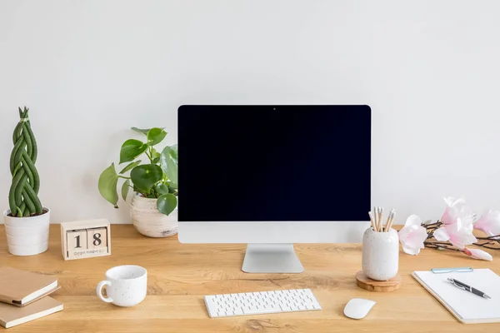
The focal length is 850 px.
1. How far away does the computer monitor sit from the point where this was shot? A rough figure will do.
~7 ft.
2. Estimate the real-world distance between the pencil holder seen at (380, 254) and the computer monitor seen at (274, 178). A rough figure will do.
~1 ft.
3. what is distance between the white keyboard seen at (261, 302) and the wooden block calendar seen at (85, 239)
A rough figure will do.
~2 ft.
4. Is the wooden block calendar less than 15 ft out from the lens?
Yes.
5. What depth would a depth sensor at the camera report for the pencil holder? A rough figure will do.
~7 ft.
